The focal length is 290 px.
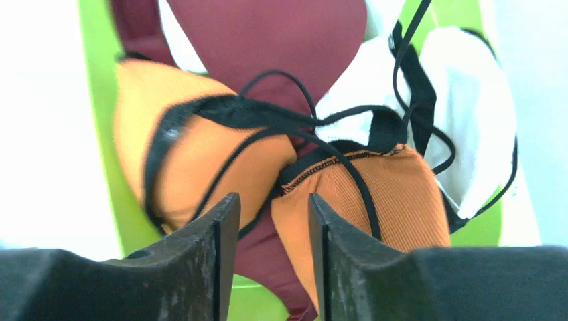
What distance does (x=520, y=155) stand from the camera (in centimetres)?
29.6

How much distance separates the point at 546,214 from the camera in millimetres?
297

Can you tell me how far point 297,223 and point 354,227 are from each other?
0.093m

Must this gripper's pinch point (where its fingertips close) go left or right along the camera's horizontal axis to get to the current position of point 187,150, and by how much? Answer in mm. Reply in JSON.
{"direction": "left", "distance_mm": 45}

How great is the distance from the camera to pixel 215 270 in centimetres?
9.2

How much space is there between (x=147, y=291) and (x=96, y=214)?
239 mm

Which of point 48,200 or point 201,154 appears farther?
point 48,200

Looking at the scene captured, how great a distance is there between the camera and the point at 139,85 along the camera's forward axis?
154 mm

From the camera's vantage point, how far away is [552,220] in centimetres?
29.7

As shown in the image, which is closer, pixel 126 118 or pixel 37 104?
pixel 126 118

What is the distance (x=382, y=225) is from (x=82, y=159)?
24.3 cm

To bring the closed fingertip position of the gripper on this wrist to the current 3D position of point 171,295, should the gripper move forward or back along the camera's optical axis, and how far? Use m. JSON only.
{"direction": "back", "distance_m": 0.092}

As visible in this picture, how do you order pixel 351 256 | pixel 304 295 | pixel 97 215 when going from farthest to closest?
pixel 97 215
pixel 304 295
pixel 351 256

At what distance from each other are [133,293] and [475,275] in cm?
5.1

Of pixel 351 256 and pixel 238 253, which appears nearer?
pixel 351 256

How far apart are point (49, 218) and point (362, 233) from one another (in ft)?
0.881

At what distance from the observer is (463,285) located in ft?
0.103

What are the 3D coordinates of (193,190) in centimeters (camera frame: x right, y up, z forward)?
(-5.1, -1.6, 16.1)

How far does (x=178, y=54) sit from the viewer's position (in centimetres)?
20.9

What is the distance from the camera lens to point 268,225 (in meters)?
0.219

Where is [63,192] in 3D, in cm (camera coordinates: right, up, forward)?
(-18.7, -2.5, 24.1)

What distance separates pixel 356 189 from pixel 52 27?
10.87 inches

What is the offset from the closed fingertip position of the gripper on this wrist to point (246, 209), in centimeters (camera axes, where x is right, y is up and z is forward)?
(-2.0, -1.3, 4.4)

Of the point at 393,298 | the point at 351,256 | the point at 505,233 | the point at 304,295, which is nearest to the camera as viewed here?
the point at 393,298

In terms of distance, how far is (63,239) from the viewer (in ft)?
0.795

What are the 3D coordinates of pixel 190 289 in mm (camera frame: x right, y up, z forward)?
(-22, -30, 68)

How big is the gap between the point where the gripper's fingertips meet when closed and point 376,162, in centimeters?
6.0
